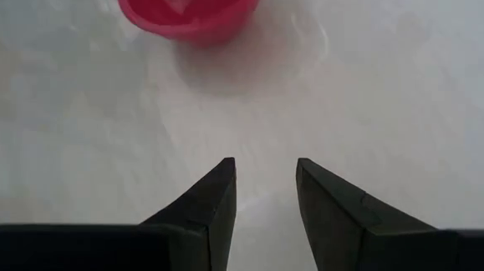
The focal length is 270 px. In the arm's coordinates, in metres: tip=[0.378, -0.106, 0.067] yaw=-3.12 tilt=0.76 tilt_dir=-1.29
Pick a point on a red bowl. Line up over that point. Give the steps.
Red bowl: at (191, 0)
Spot straight below the gripper: (281, 191)
Error right in the picture ≈ -0.069 m
Error up in the picture ≈ 0.166 m
Picture right, in the arm's axes = (cos(yaw), sin(yaw)) = (cos(-3.12), sin(-3.12)) = (-1.000, -0.022)
Picture up, in the arm's axes = (-sin(yaw), cos(yaw)) = (0.022, -1.000)
Move = error right × picture right + error up × picture up = -0.069 × (-1.000, -0.022) + 0.166 × (0.022, -1.000) = (0.073, -0.164) m
New position = tip + move = (0.378, -0.106) + (0.073, -0.164) = (0.451, -0.270) m
Length of the move = √(0.073² + (-0.164)²) = 0.180 m
Lined up already (within 0.02 m)? 0.180 ≥ 0.02, so no
